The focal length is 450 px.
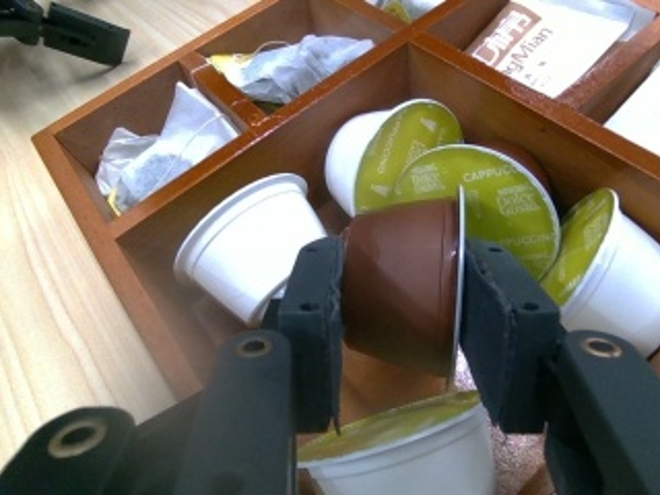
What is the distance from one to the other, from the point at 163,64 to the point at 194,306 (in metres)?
0.096

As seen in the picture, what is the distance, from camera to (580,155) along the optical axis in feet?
0.413

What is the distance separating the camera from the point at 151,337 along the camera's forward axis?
0.118 m

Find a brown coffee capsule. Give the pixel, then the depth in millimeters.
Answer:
[399,314], 96 millimeters

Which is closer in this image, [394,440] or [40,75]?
[394,440]

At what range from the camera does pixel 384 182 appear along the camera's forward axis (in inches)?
5.77

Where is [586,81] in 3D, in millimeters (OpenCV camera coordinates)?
(80, -52, 133)

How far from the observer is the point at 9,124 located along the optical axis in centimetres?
27.2

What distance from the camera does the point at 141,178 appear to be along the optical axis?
0.569ft

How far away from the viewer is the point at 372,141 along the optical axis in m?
0.139

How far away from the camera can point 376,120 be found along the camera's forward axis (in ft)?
0.492

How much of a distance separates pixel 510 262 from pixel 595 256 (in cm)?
3.2

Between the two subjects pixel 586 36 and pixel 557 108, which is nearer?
pixel 557 108

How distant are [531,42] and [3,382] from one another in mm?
243

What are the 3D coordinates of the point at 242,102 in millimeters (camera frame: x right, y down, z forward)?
(-31, -51, 160)

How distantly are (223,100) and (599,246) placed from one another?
0.129 metres

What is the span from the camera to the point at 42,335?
0.621ft

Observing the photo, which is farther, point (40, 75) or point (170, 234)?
point (40, 75)
